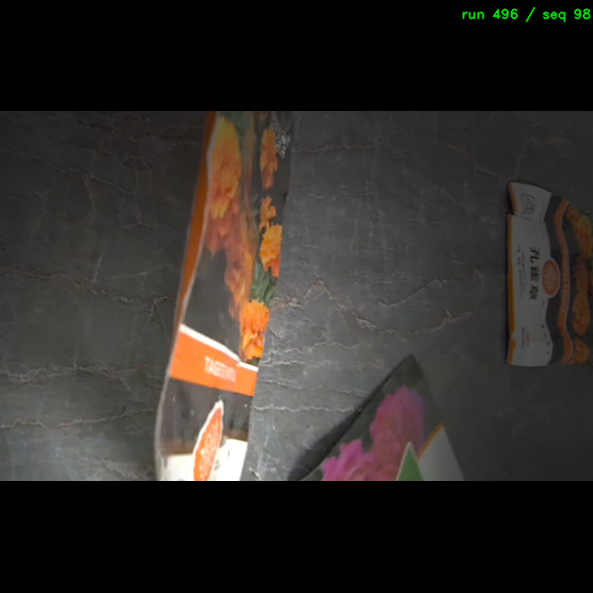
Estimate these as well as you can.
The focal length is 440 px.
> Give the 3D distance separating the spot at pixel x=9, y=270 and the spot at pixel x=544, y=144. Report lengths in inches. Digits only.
15.1
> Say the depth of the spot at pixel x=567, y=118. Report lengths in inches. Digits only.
16.1
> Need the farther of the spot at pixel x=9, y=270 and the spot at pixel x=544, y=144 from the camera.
spot at pixel x=544, y=144
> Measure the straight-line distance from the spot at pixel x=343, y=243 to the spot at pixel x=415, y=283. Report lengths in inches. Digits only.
2.3
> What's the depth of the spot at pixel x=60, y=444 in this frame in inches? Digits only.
5.3
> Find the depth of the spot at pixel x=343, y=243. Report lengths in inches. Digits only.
9.1
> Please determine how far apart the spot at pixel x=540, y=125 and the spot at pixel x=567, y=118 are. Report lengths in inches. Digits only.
1.7
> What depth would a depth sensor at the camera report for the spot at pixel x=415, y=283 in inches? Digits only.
10.7
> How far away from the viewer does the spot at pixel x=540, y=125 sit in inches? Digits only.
14.9
